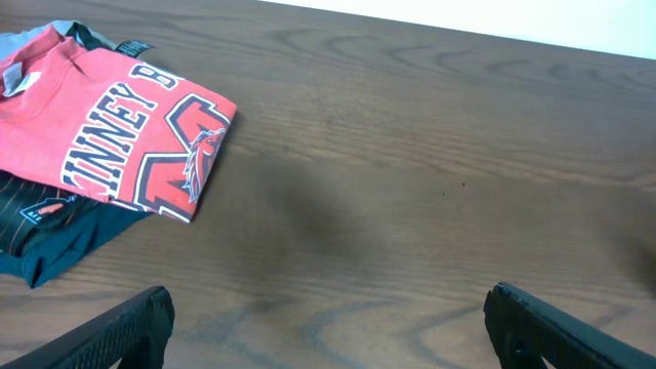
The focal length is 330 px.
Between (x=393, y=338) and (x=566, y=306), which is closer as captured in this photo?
(x=393, y=338)

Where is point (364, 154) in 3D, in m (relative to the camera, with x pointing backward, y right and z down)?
(-0.469, 0.047, -0.043)

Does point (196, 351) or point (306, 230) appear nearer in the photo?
point (196, 351)

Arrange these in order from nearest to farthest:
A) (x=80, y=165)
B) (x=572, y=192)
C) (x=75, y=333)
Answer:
1. (x=75, y=333)
2. (x=80, y=165)
3. (x=572, y=192)

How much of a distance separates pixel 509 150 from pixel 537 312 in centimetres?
50.4

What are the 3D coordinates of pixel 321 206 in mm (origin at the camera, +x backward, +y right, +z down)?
(-418, -12, 27)

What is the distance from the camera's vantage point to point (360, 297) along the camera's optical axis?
369mm

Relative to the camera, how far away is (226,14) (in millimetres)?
582

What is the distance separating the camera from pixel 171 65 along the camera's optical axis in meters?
0.503

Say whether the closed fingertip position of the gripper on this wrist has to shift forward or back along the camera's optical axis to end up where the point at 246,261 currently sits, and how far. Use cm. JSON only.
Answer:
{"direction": "forward", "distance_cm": 27.5}

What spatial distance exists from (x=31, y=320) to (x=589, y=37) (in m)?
0.989

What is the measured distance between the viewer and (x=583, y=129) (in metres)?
0.565

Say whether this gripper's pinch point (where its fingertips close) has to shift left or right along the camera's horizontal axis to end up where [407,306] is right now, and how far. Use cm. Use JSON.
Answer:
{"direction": "right", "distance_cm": 8.7}

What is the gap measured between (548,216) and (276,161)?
15.17 inches

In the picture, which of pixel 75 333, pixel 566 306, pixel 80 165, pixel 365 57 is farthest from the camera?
pixel 365 57

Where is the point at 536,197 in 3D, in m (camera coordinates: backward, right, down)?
(-0.476, 0.296, 0.018)

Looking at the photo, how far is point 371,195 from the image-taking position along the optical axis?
43.7 centimetres

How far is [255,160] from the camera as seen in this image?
43.8cm

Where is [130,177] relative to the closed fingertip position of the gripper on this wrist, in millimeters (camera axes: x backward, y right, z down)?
(-229, -195, -41)

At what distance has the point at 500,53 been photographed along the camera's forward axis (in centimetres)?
64.0

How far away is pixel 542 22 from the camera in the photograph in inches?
25.44

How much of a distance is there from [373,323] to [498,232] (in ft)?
0.694

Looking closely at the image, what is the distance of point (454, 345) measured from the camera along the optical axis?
0.357m

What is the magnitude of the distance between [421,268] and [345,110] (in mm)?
254

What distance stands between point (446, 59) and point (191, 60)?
0.439 meters

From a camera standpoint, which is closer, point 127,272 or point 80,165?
point 80,165

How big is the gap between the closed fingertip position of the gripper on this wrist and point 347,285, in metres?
0.290
